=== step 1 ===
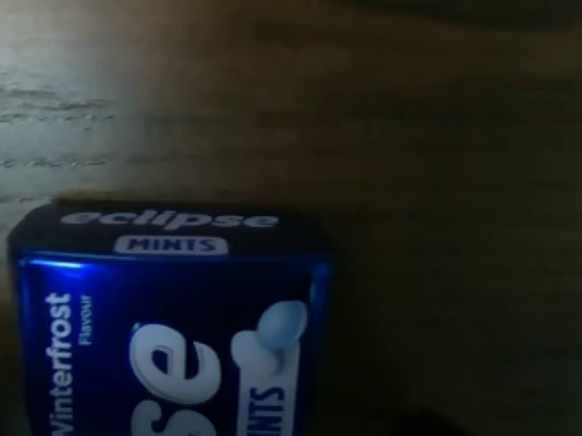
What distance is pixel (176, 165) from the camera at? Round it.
8 cm
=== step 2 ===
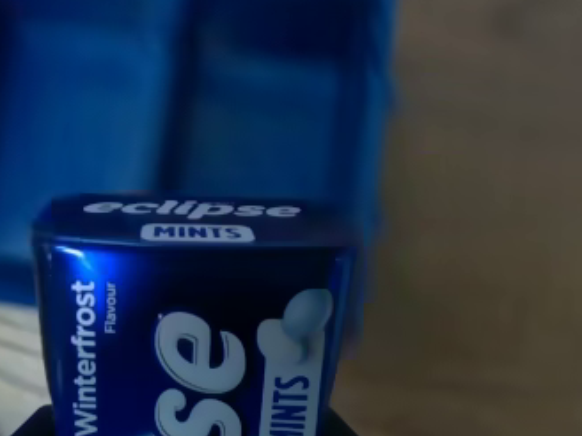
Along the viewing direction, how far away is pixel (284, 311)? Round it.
7 cm
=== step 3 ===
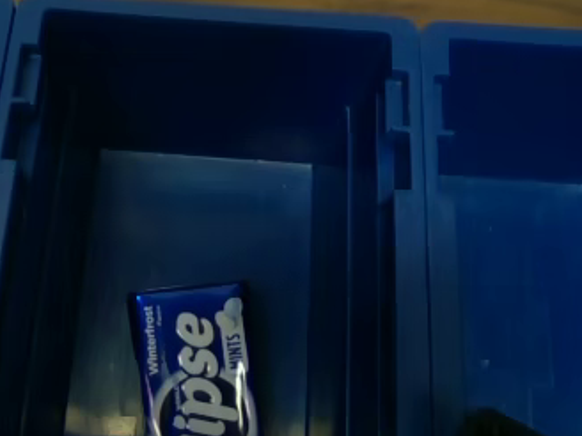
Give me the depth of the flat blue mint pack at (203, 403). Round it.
16 cm
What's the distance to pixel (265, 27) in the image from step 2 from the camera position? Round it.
29 cm
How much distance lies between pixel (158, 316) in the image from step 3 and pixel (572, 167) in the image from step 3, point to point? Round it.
15 cm
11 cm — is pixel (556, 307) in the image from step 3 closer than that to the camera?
No
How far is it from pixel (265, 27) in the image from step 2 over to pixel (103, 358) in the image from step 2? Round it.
25 cm
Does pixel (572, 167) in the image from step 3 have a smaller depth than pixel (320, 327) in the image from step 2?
No
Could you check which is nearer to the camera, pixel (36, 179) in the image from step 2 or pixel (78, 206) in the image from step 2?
Pixel (78, 206) in the image from step 2
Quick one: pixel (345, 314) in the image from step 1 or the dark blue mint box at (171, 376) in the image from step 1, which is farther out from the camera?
Pixel (345, 314) in the image from step 1
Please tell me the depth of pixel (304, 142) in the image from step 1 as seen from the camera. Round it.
9 cm
